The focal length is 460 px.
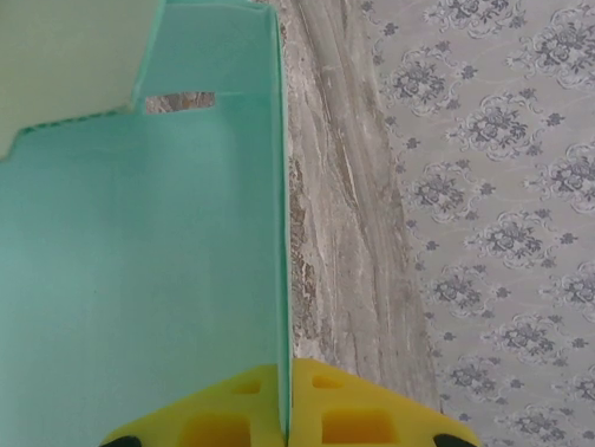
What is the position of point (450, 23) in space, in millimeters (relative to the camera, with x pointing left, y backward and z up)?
(-142, -426, 186)

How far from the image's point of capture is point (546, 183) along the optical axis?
0.442 meters

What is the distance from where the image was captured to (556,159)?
43.1 centimetres

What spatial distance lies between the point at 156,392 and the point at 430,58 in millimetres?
416

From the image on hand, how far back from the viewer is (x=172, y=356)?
0.402 ft

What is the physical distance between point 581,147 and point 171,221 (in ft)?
1.368

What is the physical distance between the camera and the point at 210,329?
12.2 cm

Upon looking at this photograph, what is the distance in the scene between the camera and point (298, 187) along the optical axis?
30.7 centimetres

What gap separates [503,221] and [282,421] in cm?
45.6

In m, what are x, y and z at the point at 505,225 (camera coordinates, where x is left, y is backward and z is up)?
(-0.210, -0.473, -0.001)

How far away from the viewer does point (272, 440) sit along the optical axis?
0.064 m

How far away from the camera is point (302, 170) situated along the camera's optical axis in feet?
1.030

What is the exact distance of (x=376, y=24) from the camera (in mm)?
454

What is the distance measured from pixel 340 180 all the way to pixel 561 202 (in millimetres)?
230

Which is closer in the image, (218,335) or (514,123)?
(218,335)

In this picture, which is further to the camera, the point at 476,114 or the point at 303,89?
the point at 476,114

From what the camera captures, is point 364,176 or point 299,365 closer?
point 299,365

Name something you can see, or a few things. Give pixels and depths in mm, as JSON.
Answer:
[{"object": "patterned wall", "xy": [514, 162], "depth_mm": 448}, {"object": "box", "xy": [115, 280], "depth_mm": 127}]
